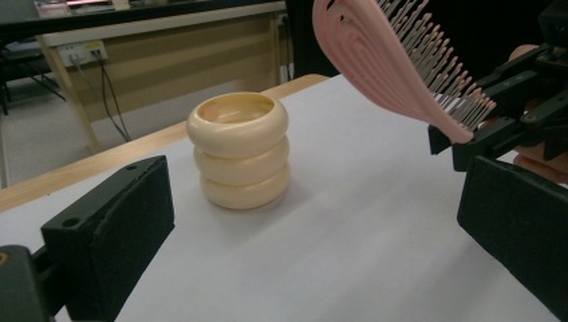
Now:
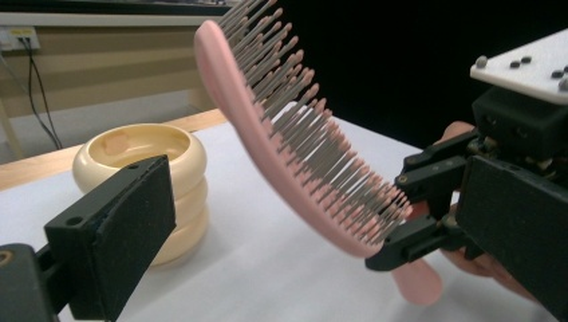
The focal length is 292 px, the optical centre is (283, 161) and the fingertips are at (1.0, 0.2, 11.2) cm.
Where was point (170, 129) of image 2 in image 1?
[256, 96]
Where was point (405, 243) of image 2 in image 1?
[488, 141]
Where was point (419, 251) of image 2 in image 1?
[502, 147]
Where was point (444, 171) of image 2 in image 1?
[515, 84]
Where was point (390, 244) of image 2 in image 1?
[475, 143]
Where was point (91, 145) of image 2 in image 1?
[197, 112]
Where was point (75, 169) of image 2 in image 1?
[190, 132]
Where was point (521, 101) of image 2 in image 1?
out of view
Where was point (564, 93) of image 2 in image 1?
out of view
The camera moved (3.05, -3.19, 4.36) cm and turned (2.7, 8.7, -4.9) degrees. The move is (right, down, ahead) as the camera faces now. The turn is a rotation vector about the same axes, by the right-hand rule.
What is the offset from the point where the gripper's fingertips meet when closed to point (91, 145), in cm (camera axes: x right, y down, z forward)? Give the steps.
Match in image 1: (197, 112)
Lens distortion: small
Without the rotation = (197, 112) rotated by (-2.7, -8.7, 4.9) degrees = (151, 114)
Parallax in x = 151 − 91 = 60 px
Pixels from centre = 151 − 283 = -132 px
Depth = (focal length × move right − pixels from centre × move ahead) / parallax = (292 × 3.05 − (-132) × 4.36) / 60 = (890.6 − (-575.52)) / 60 = 1466.12 / 60 = 24.4 cm
Right of the camera ≈ -16.2 cm
Down from the camera ≈ -1.3 cm
From the fingertips = (right, down, depth) − fingertips = (-16.2, -1.3, 24.4) − (1.0, 0.2, 11.2) = (-17.2, -1.5, 13.2) cm
Is that point where the fingertips would close? no
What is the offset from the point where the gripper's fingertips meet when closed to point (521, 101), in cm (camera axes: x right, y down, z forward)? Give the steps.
Match in image 1: out of view, so can't triangulate
Depth ≈ 15.7 cm
Right of the camera ≈ 13.0 cm
Down from the camera ≈ -3.3 cm
From the fingertips = (right, down, depth) − fingertips = (13.0, -3.3, 15.7) − (1.0, 0.2, 11.2) = (12.0, -3.5, 4.5) cm
Is that point where the fingertips would close? no
